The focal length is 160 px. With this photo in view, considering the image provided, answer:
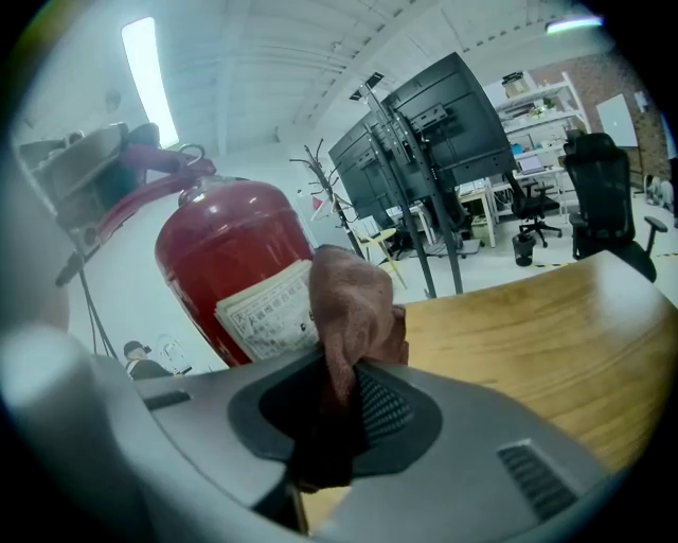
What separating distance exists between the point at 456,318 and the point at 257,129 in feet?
9.805

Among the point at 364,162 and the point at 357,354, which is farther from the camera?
the point at 364,162

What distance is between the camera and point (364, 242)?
1.863 meters

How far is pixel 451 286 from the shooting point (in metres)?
1.456

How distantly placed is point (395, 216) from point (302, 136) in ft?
7.231

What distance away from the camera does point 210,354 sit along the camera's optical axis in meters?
1.514

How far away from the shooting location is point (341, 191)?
243.1cm

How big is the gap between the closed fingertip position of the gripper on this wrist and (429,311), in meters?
0.427

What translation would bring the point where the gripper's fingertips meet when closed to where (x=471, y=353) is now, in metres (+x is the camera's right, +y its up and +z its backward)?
(0.283, -0.121, -0.141)

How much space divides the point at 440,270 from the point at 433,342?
72.42 inches

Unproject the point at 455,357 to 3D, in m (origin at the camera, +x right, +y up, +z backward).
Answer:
(0.245, -0.186, -0.264)

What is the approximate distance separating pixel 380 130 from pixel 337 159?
1.650 feet

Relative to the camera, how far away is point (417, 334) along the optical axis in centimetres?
37.3

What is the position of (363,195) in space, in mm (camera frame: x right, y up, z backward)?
(213, 592, -1214)

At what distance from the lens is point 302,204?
5.478ft

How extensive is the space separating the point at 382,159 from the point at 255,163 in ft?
6.485

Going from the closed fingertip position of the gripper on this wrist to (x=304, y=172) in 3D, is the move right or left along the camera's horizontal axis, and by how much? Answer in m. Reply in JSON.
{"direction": "left", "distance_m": 0.494}

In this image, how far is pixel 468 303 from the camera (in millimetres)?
360

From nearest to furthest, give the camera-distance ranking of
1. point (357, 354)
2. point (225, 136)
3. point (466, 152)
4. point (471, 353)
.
point (357, 354) < point (471, 353) < point (466, 152) < point (225, 136)

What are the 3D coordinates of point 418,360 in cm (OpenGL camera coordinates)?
(18.3, -20.4, -30.7)

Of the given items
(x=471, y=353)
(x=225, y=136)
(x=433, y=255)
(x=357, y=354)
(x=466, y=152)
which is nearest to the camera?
(x=357, y=354)

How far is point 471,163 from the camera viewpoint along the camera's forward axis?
57.6 centimetres

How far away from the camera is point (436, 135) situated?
24.56 inches

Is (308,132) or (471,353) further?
(308,132)

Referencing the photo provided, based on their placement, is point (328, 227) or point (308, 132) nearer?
point (328, 227)

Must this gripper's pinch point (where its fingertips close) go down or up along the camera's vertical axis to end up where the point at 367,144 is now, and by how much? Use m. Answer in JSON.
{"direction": "up", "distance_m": 0.917}
